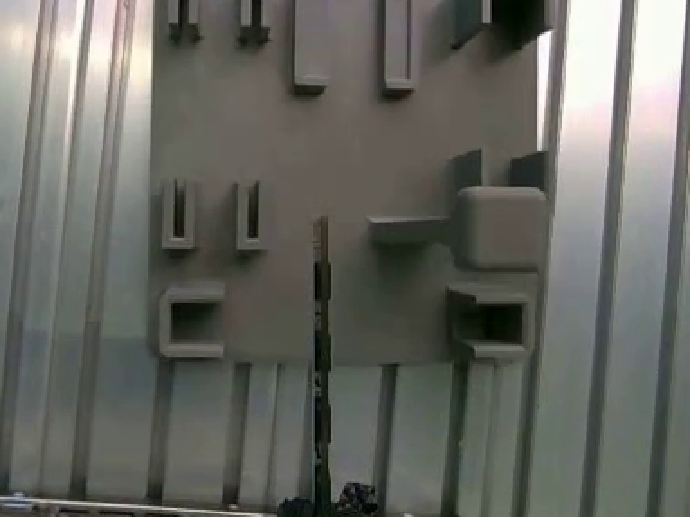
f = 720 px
I'd like the distance from the camera to the surface at (197, 209). Round it. Use a full sentence.
=> The range from the camera to the surface at (197, 209) is 36 cm.
So is the surface at (409, 335) further from the camera than 18 cm, would you say?
=> Yep
Give me the range from the camera to the surface at (503, 409). Round it. Use a full sentence.
=> The distance between the lens and the surface at (503, 409) is 40 cm.
what depth is the surface at (350, 415) at
Round it. Use a full sentence.
=> The camera is separated from the surface at (350, 415) by 39 cm.
What's the difference between how far the surface at (548, 438) is and how far the surface at (188, 184) is from the camera? Round it. Use a full sentence.
=> Compared with the surface at (188, 184), the surface at (548, 438) is farther from the lens by 7 cm.
distance from camera to the surface at (206, 159)? Round it. Use a full sentence.
=> The picture puts the surface at (206, 159) at a depth of 36 cm.
